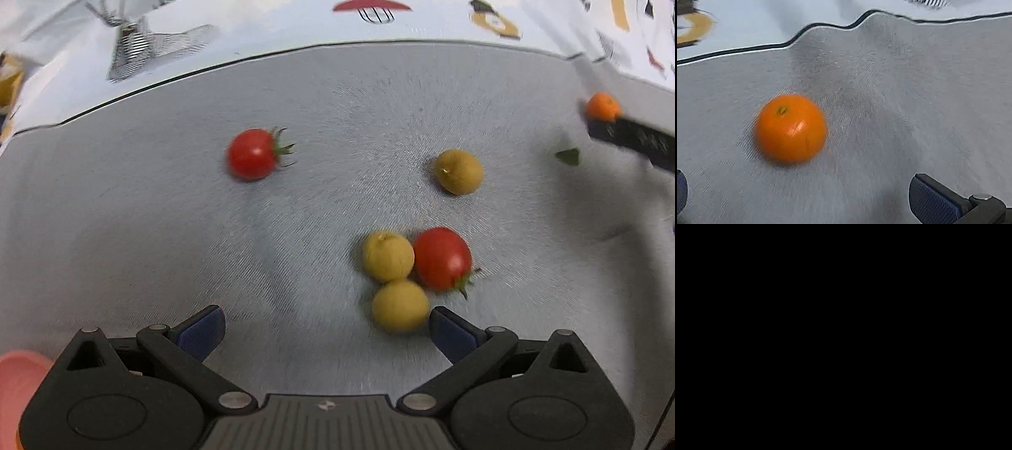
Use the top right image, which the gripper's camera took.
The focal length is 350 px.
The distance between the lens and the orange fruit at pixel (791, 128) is 17.9cm.
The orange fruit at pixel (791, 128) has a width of 4.1cm.
